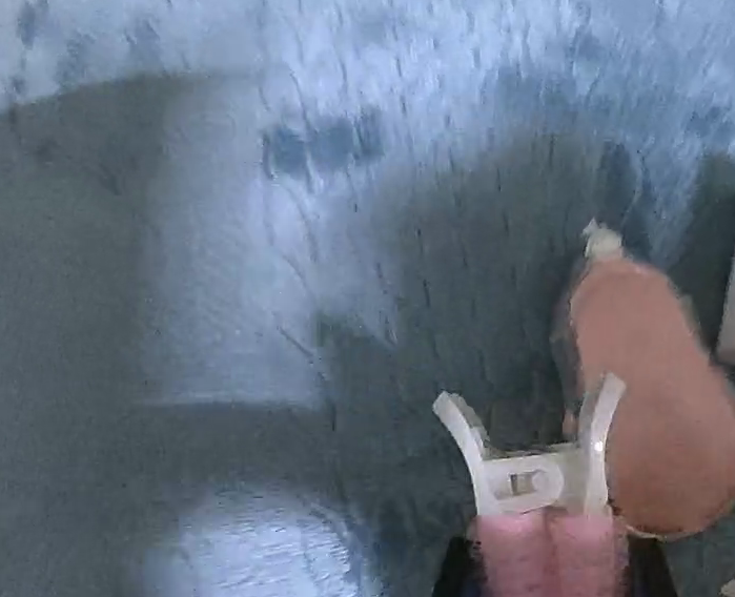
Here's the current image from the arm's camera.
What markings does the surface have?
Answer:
Thin, dark, streaky lines
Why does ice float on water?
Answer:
Ice floats because it is less dense than liquid water.
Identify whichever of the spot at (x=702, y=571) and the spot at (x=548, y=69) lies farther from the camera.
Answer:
The spot at (x=548, y=69).
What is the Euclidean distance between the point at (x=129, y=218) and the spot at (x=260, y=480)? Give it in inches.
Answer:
3.2 in.
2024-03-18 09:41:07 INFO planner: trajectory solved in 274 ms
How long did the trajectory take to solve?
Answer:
The trajectory was solved in 274 ms.
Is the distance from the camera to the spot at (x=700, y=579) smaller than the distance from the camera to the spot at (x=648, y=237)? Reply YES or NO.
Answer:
YES.
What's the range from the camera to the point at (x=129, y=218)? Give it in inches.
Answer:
7.0 in.
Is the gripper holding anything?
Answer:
No, its jaws are open and there is nothing held between them.
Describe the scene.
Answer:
A pale gripper with two curved jaws and a pink base reaches over a dark grey-blue surface with bright reflections and shadows. To its right lies a smooth, rounded pinkish-brown object with a small pale tip. Parts of other things show at the right edge.
